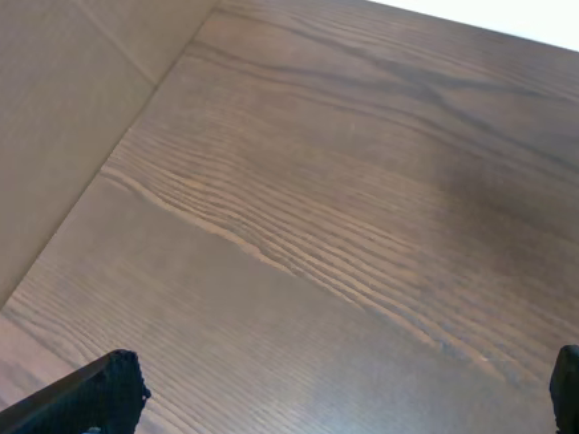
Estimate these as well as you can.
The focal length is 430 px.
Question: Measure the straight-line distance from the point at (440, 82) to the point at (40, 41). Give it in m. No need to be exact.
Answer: 0.42

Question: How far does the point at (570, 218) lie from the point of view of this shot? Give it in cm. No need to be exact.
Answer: 38

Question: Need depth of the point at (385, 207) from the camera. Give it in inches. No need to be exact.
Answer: 17

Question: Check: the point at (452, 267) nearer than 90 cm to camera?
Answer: yes

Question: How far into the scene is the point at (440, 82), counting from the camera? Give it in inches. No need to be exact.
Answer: 19

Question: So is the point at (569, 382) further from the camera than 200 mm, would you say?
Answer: no

